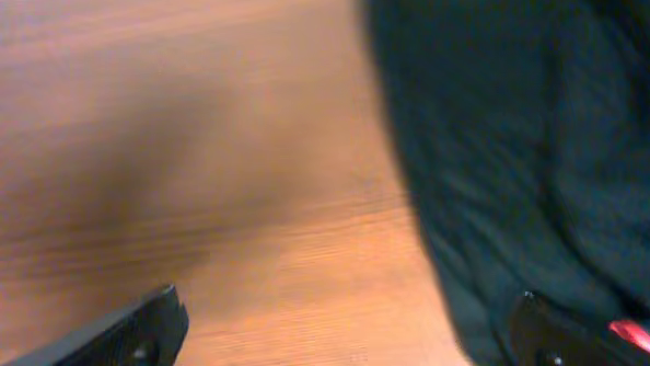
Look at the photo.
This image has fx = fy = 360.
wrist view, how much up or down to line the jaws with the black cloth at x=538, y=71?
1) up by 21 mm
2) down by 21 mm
1)
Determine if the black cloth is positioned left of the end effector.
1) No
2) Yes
1)
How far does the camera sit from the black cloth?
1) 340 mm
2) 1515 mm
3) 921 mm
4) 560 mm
1)
